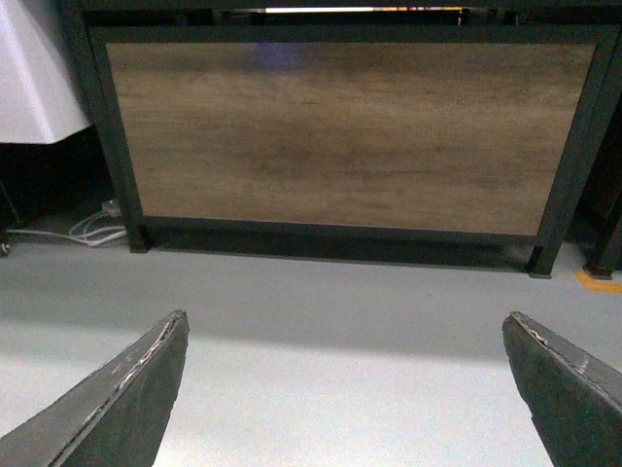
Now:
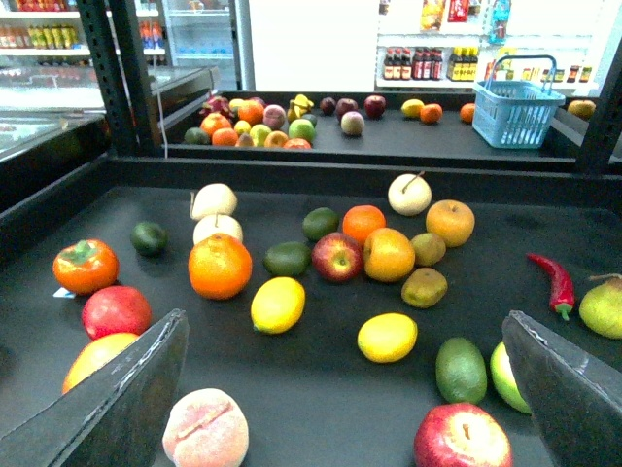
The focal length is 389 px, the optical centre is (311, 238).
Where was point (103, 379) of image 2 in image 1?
on the gripper
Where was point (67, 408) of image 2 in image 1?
on the gripper
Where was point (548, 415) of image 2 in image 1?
on the gripper
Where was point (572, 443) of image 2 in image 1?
on the gripper
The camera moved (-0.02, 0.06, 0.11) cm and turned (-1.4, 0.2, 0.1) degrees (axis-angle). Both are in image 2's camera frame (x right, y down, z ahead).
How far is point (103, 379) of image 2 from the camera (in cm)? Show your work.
In image 1: it moves with the camera, so can't triangulate
Estimated depth ~ 7.2 cm
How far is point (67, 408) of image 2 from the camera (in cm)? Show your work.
In image 1: it moves with the camera, so can't triangulate
Estimated depth ~ 6.5 cm
